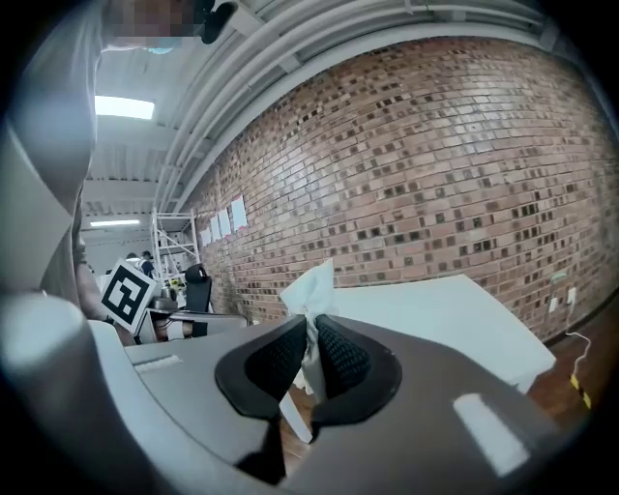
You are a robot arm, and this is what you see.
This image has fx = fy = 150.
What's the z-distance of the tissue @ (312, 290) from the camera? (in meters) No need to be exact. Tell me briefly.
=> Along the camera's viewing axis, the tissue @ (312, 290) is 0.10m out.
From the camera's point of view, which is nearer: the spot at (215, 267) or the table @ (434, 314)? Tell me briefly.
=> For the spot at (215, 267) versus the table @ (434, 314), closer to the camera is the table @ (434, 314).
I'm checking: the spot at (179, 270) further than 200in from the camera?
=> No
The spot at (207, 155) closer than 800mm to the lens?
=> No
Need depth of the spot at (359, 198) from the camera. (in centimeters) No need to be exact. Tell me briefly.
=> Along the camera's viewing axis, the spot at (359, 198) is 75cm out.
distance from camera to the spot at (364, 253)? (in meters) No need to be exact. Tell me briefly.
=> The z-distance from the camera to the spot at (364, 253) is 0.77m.
